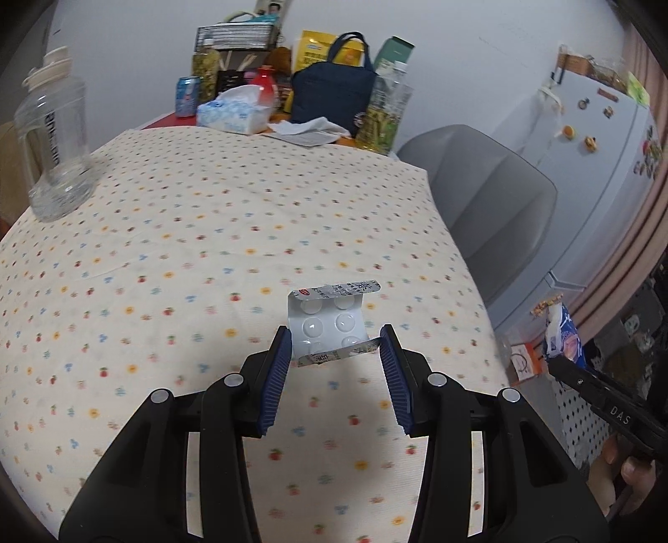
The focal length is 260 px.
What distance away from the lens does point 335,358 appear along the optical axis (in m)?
0.128

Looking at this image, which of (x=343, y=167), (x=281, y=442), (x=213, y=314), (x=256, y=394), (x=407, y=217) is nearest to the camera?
(x=256, y=394)

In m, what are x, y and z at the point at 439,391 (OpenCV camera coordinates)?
(0.033, 0.038, 0.068)

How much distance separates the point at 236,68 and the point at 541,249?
130.4cm

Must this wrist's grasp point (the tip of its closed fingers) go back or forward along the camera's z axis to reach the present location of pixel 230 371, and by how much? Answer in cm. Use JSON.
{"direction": "forward", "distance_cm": 1.9}

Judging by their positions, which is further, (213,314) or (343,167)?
(343,167)

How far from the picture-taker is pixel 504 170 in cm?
53.2

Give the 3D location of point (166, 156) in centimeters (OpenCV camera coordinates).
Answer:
(-27.7, -18.4, 33.0)

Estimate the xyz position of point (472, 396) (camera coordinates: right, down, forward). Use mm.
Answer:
(46, 43, 68)

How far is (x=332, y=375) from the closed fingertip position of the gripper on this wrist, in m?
0.054

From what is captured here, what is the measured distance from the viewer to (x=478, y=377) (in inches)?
7.48

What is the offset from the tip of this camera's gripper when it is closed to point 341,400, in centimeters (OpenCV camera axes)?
(0.5, 5.4, 2.5)

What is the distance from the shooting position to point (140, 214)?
0.737 feet

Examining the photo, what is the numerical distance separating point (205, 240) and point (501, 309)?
121.6cm

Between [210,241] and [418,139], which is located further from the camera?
[418,139]

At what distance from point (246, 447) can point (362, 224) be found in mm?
266

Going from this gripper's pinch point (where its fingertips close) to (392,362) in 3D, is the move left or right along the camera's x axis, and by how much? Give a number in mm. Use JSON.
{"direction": "right", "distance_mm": 23}

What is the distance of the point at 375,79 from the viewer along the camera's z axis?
489 millimetres

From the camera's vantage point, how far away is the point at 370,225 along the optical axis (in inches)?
12.39

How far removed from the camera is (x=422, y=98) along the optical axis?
2.596 feet

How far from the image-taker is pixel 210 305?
0.180m

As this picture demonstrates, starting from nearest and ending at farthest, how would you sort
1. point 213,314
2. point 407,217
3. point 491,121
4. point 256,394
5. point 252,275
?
point 256,394 → point 213,314 → point 252,275 → point 407,217 → point 491,121

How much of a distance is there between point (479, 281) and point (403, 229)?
0.335m

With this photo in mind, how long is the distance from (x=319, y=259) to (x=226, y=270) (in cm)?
8.9

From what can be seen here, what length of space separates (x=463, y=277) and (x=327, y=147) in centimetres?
35.4

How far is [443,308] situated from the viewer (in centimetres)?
24.2
